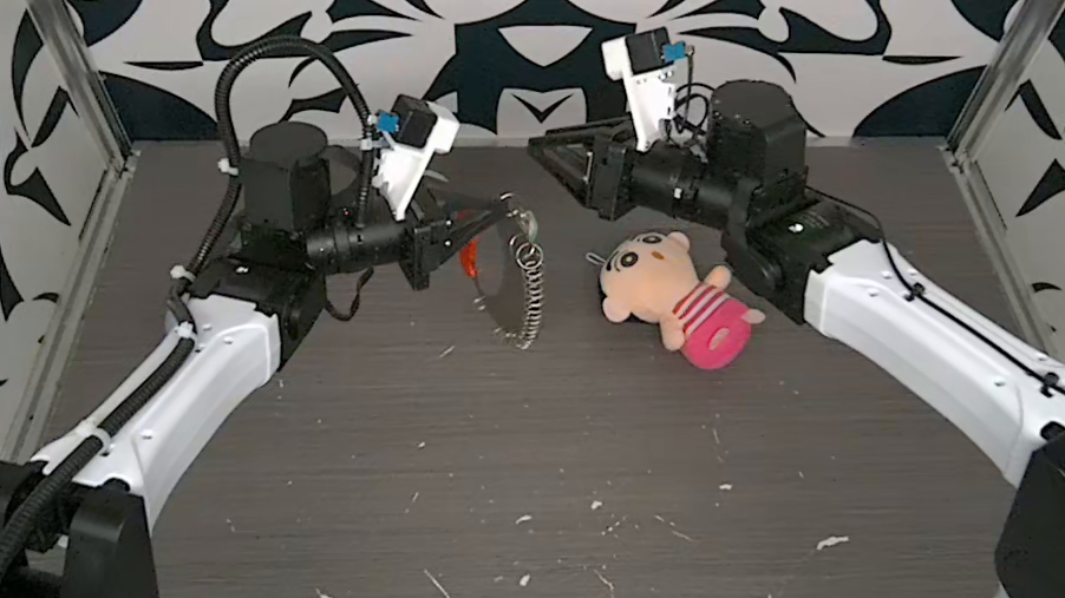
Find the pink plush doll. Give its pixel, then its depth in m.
(649, 276), 1.004 m
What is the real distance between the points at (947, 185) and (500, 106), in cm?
62.8
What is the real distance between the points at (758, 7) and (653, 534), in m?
0.657
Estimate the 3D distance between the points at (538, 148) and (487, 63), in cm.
44.9
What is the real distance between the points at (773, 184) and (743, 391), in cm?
41.7
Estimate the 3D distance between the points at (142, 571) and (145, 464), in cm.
5.5
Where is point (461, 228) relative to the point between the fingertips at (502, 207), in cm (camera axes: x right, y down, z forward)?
-3.6, 1.9, -0.9
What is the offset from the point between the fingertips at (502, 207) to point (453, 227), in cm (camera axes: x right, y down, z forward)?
-4.2, 1.8, -0.5
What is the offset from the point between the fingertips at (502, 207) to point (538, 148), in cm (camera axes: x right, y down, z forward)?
3.1, -5.0, -1.7
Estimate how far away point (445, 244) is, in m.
0.763
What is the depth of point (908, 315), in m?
0.557
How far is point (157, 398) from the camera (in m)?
0.518
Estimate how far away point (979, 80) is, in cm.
122.0
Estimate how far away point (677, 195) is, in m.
0.700
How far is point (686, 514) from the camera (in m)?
0.922
